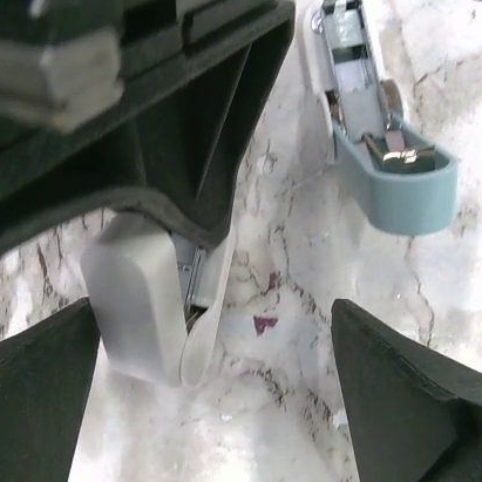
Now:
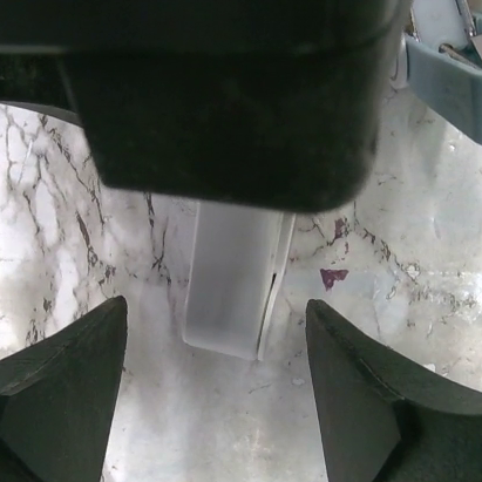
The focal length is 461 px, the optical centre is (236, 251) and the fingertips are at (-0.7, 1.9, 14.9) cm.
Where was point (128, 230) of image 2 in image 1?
[83, 265]
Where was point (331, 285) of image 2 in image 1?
[262, 331]
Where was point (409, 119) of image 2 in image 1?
[339, 191]
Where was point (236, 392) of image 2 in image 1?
[169, 423]
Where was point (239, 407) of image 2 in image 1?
[171, 438]
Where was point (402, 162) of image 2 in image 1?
[331, 228]
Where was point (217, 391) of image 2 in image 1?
[151, 421]
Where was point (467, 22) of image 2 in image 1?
[386, 117]
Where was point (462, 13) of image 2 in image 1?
[382, 109]
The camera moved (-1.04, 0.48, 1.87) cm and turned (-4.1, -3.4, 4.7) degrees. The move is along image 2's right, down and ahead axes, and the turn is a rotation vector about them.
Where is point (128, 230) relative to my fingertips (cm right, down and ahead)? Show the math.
Same point in image 1: (83, 265)
Lens distortion: small
Corrected for the turn = (83, 265) rotated by (4.1, 3.4, -4.7) degrees = (113, 243)
Disparity in x = 113 − 128 = -15 px
Pixels from centre = 113 − 236 = -123 px
Depth = (focal length × move right − pixels from centre × move ahead) ÷ disparity = (461 × (-1.04) − (-123) × 1.87) ÷ (-15) = (-479.44 − (-230.01)) ÷ (-15) = -249.43 ÷ (-15) = 16.6 cm
Right of the camera = (x − centre x) × depth ÷ focal length = (128 − 236) × 16.6 ÷ 461 = -3.9 cm
Down from the camera = (y − centre y) × depth ÷ focal length = (230 − 251) × 16.6 ÷ 461 = -0.8 cm
Offset = (right, down, depth) − fingertips = (-3.9, -0.8, 16.6) − (-0.7, 1.9, 14.9) = (-3.2, -2.7, 1.7) cm
Would closing now pinch that exact spot? no
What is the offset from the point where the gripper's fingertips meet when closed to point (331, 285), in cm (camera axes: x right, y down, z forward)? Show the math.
Same point in image 1: (262, 331)
Lens distortion: small
Corrected for the turn = (262, 331) rotated by (4.1, 3.4, -4.7) degrees = (294, 294)
Disparity in x = 294 − 331 = -37 px
Pixels from centre = 294 − 236 = 58 px
Depth = (focal length × move right − pixels from centre × move ahead) ÷ disparity = (461 × (-1.04) − 58 × 1.87) ÷ (-37) = (-479.44 − 108.46) ÷ (-37) = -587.9 ÷ (-37) = 15.9 cm
Right of the camera = (x − centre x) × depth ÷ focal length = (331 − 236) × 15.9 ÷ 461 = 3.3 cm
Down from the camera = (y − centre y) × depth ÷ focal length = (285 − 251) × 15.9 ÷ 461 = 1.2 cm
Offset = (right, down, depth) − fingertips = (3.3, 1.2, 15.9) − (-0.7, 1.9, 14.9) = (4.0, -0.7, 1.0) cm
Would closing now pinch that exact spot? maybe
